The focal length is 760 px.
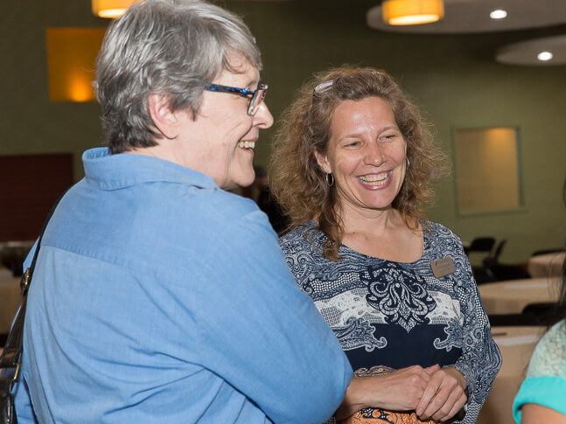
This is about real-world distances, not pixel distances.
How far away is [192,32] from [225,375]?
59cm

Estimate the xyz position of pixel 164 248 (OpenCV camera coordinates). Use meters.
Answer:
(-0.19, 0.06, 1.23)

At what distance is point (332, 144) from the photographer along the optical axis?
2381 mm

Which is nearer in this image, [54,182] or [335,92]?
[335,92]

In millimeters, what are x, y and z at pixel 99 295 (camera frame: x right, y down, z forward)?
(-306, 140, 1277)

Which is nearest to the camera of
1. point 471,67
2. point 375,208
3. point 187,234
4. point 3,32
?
point 187,234

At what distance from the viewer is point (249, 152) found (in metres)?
1.48

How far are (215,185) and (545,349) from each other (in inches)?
24.1

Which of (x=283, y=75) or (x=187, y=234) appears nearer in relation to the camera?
(x=187, y=234)

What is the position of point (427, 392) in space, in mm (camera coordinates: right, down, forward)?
(381, 478, 1992)

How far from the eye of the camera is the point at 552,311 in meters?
1.15

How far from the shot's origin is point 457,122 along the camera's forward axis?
14.8 m

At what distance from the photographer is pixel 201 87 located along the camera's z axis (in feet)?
4.39

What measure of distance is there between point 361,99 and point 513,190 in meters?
13.8

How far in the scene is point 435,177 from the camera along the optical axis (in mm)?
2578

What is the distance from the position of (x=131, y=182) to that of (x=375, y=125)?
116 centimetres

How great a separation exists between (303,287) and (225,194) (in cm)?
100

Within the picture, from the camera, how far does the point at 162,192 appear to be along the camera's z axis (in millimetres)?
1277

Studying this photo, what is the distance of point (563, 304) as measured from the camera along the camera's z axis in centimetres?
110

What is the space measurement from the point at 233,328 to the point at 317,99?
1.34 meters

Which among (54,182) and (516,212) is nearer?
(54,182)

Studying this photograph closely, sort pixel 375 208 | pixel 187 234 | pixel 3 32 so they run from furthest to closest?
1. pixel 3 32
2. pixel 375 208
3. pixel 187 234

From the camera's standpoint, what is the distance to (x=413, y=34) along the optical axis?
47.3 feet
